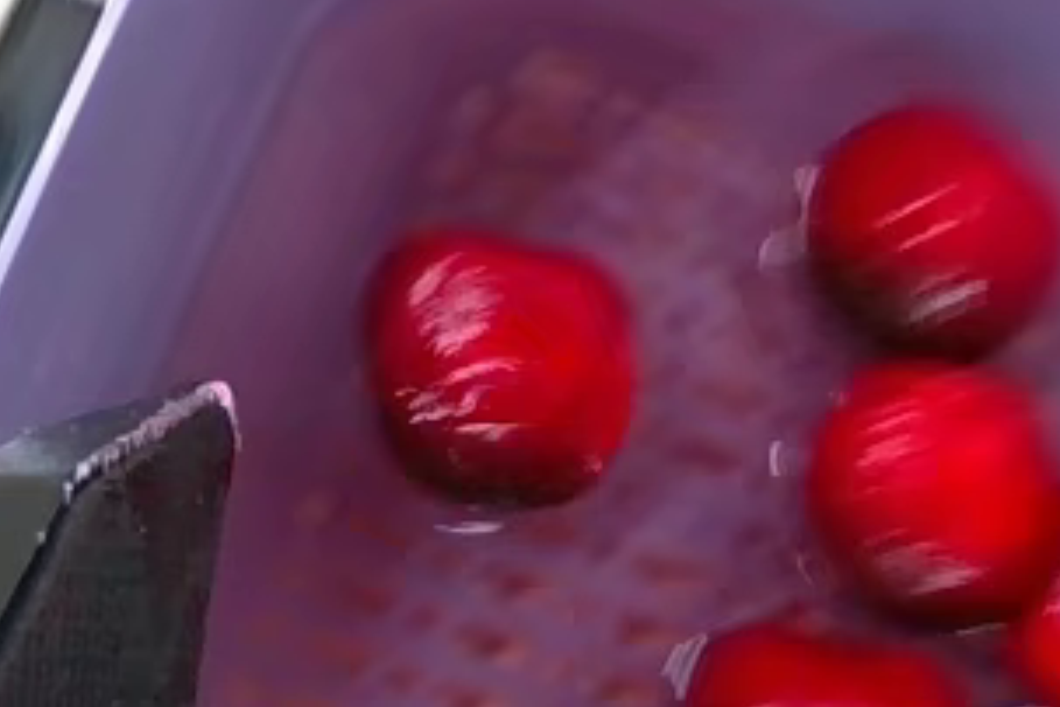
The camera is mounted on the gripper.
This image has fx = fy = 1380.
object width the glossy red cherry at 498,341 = 0.029 meters
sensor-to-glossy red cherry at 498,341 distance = 0.148 meters
